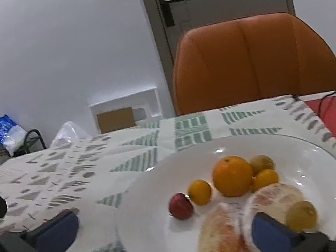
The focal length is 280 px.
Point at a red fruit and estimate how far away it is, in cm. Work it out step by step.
Location: (180, 206)
Edges: (172, 195), (187, 219)
Apparent size = √((187 − 172)² + (219 − 195)²) = 28 px
Real size ≈ 2.7 cm
Depth = focal length × real size ÷ apparent size = 280 × 2.7 ÷ 28 = 27.0 cm
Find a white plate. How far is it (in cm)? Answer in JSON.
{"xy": [325, 162], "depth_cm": 22.9}
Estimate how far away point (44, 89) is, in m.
1.811
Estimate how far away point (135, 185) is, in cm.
28.3
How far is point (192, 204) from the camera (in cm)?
28.1
